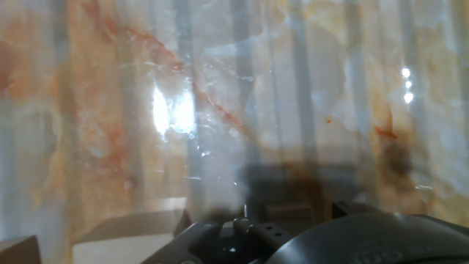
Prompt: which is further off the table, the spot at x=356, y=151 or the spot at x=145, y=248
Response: Of the spot at x=356, y=151 and the spot at x=145, y=248, the spot at x=145, y=248 is higher.

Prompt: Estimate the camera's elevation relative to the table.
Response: The camera is 0.256 m above the table.

